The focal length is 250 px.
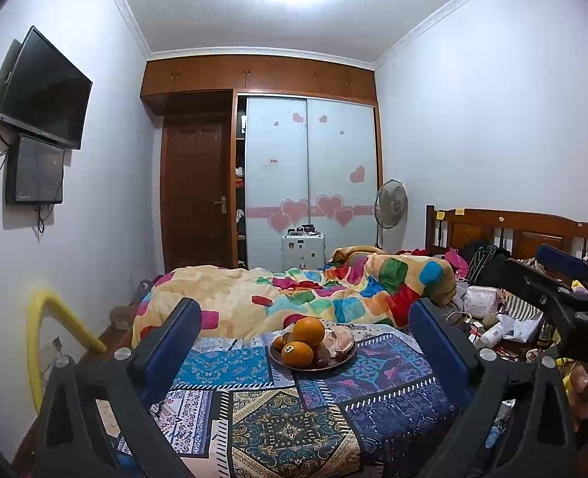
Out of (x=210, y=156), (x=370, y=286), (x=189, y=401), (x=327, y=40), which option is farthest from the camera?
(x=210, y=156)

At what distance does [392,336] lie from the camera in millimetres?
569

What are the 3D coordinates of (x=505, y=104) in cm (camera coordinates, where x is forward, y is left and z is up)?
(94.0, -125.8, 79.0)

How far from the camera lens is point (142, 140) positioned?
2211mm

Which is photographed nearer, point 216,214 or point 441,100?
point 441,100

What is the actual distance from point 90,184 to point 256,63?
1.937 m

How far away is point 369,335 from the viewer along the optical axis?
1.942 ft

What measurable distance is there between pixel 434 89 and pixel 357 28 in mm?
919

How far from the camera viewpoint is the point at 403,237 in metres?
2.235

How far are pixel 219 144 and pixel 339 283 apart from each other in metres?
2.248

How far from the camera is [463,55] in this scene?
1.138 metres

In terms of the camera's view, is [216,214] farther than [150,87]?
Yes

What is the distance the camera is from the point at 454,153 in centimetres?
148.7

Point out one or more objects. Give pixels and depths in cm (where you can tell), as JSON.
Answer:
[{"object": "yellow tube", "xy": [35, 333]}, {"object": "wooden headboard", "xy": [510, 231], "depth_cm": 109.2}, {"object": "bright patchwork blanket", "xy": [305, 292], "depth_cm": 106.0}, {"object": "patchwork cloth", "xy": [297, 423], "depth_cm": 31.6}, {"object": "wardrobe", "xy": [309, 186], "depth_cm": 241.6}]

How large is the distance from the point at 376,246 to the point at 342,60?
206.0 cm

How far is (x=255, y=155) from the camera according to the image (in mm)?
2301

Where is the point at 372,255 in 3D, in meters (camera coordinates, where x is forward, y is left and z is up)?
(1.184, -0.378, -0.080)

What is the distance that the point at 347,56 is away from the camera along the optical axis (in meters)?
2.197
